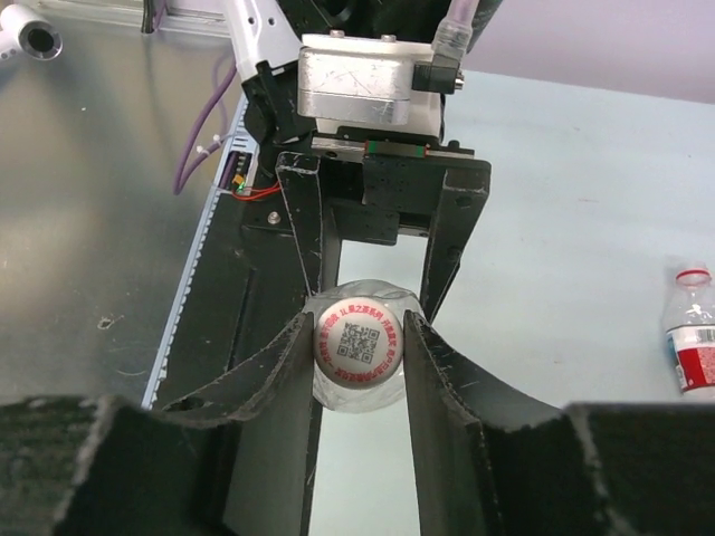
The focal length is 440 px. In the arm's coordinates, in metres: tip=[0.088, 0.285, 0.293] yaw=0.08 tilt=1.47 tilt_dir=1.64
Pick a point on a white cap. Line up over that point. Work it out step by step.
White cap: pixel (358, 343)
Spot straight below the gripper: (358, 319)
Error right in the image ≈ -0.001 m
Error up in the image ≈ -0.012 m
Image right, in the arm's axes = (cos(yaw), sin(yaw)) = (cos(0.08), sin(0.08)) = (0.997, 0.080)
Image up, in the arm's axes = (-sin(yaw), cos(yaw)) = (-0.080, 0.997)
Move = error right * image right + error up * image up = -0.001 * (0.997, 0.080) + (-0.012) * (-0.080, 0.997) = (0.000, -0.012) m
Target = tip + move = (0.088, 0.285) + (0.000, -0.012) = (0.088, 0.273) m
Distance to move = sqrt(0.000^2 + (-0.012)^2) = 0.012 m
Lined up to begin with (within 0.02 m)? 0.012 < 0.02, so yes
